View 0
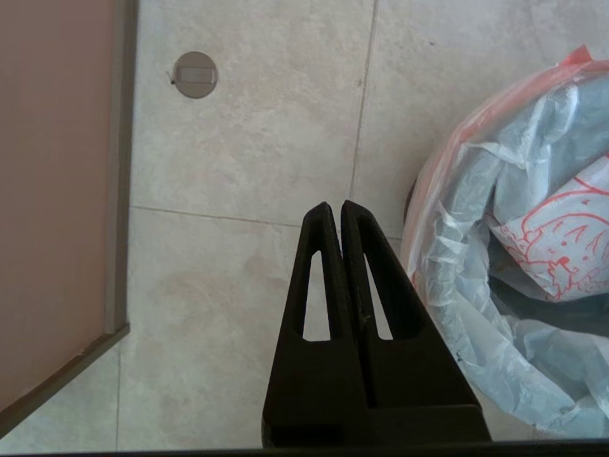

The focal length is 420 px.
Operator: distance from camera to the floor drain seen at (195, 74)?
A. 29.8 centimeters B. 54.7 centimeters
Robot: B
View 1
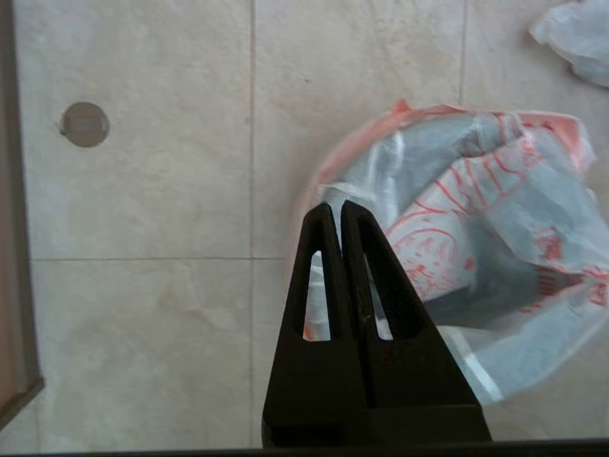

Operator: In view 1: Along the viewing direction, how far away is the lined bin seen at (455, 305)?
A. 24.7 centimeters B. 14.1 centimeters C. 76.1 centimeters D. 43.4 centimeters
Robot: D
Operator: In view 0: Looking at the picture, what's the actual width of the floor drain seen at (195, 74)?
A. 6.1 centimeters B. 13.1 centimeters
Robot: A
